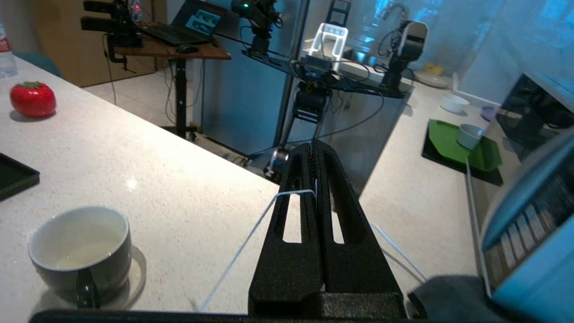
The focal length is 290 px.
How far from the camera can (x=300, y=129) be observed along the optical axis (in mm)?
1462

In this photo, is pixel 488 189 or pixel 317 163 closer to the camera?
pixel 317 163

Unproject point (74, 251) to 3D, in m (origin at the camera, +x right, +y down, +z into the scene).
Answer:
(-0.244, 0.104, 0.327)

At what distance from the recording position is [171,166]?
0.58m

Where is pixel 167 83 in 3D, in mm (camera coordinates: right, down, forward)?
(-1205, -767, 2885)

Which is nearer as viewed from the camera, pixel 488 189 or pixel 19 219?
pixel 19 219

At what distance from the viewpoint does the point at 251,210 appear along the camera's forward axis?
52.3 centimetres

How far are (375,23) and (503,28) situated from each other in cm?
72.3

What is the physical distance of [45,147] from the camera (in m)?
0.56

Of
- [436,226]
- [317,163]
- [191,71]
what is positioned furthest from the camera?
[191,71]

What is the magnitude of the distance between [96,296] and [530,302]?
557 millimetres

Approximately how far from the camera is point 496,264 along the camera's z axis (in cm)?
45.8

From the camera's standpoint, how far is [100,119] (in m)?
0.68

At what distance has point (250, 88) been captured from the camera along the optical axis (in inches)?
69.84

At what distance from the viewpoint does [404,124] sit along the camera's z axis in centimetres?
101.4

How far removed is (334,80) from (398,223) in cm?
84.5

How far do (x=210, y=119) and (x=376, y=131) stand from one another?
3.737ft

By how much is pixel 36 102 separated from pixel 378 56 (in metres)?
1.76

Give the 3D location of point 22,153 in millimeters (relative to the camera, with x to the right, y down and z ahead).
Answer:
(-500, -12, 540)

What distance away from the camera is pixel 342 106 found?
1.57 metres

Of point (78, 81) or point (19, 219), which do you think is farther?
point (78, 81)

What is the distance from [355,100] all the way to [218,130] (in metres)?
0.99

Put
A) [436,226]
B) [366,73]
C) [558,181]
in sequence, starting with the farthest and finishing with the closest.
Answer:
[366,73], [436,226], [558,181]
